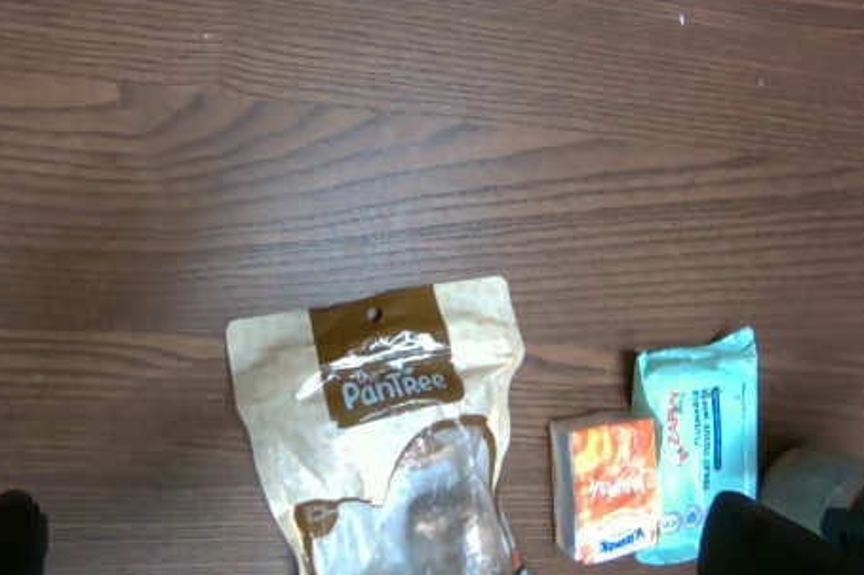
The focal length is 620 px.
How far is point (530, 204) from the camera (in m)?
0.346
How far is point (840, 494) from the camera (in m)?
0.317
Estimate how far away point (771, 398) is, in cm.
38.4
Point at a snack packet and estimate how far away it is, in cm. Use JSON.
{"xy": [370, 376], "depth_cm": 30.9}
